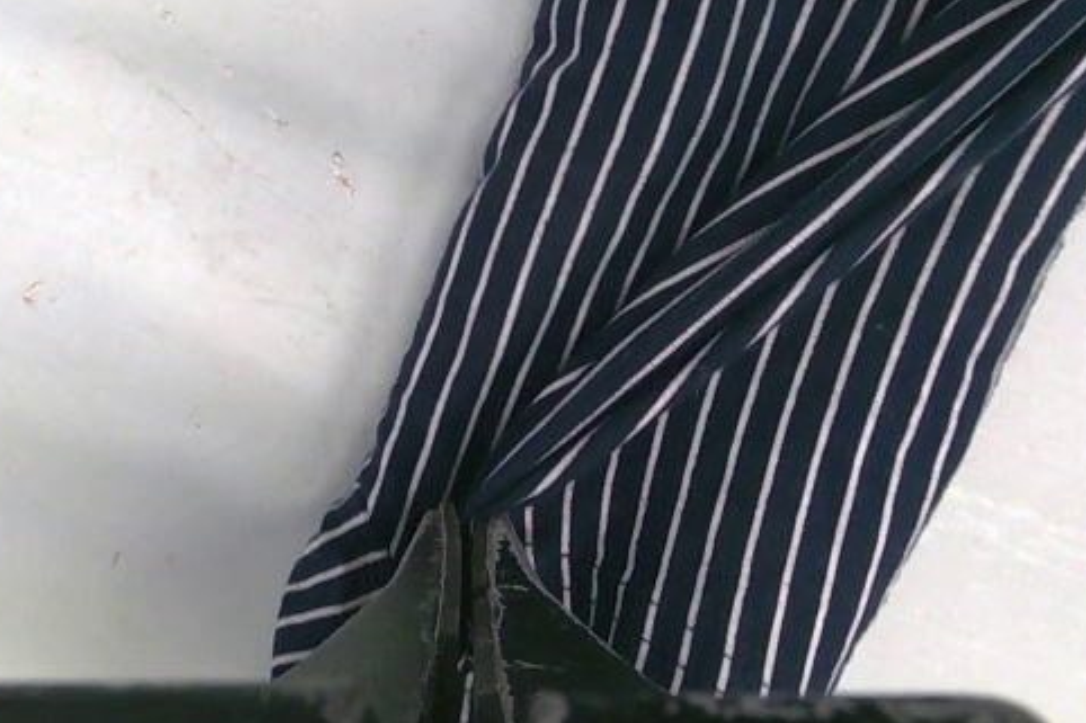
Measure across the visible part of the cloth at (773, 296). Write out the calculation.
Actual size: about 9.8 cm
Endpoints: (482, 174), (991, 389)
Apparent size = sqrt((991 - 482)^2 + (389 - 174)^2) = 553 px
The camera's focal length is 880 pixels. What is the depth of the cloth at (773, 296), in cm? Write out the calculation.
Distance = focal length * actual size / apparent size = 880 * 9.8 / 553 = 15.6 cm
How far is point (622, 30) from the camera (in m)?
0.152
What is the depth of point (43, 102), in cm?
16.7
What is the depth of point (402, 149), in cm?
16.3
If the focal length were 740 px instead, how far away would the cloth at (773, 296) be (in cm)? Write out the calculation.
Distance = focal length * actual size / apparent size = 740 * 9.8 / 553 = 13.1 cm
